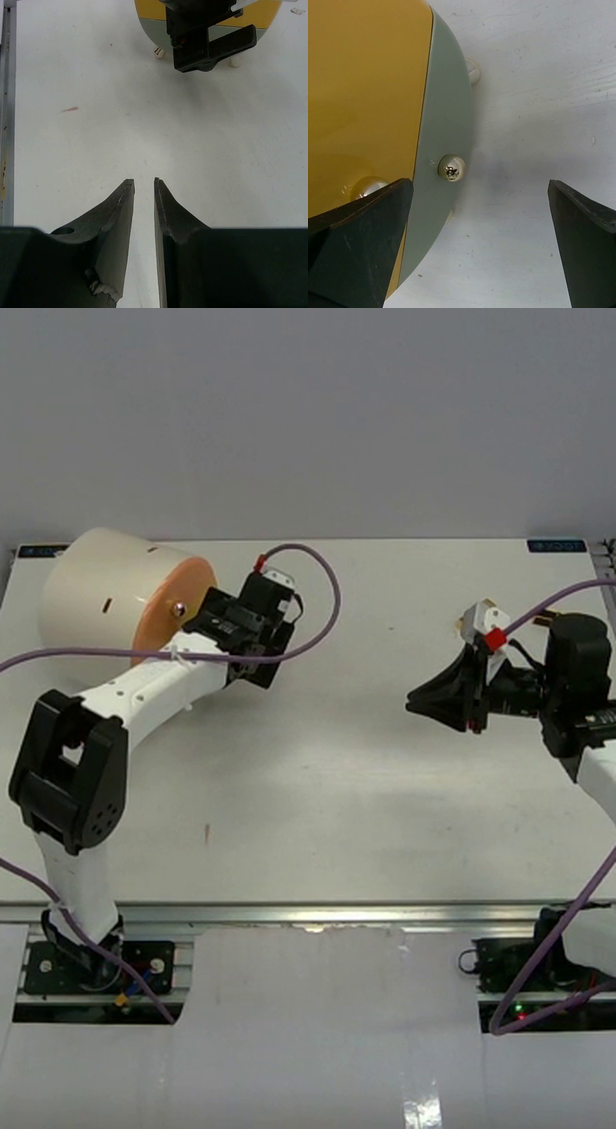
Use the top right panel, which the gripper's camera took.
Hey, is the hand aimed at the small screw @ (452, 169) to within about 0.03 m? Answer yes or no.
No
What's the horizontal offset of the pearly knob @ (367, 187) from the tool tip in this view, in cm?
6.2 cm to the left to line up with the pearly knob @ (367, 187).
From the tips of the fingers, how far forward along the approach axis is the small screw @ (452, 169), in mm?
38 mm more.
